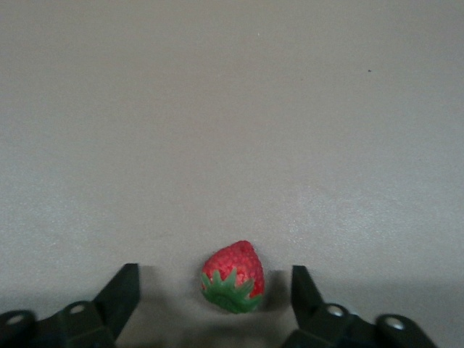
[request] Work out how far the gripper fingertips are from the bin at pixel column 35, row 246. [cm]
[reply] Bin not visible.
[request] The strawberry at pixel column 233, row 278: lateral and vertical shift needed to align the TCP in cm?
[reply] 1.0 cm right / 1.9 cm up.
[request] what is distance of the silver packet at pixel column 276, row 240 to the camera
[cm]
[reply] Not in view.
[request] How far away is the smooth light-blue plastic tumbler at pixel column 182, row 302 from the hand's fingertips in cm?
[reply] Can't see any smooth light-blue plastic tumbler.
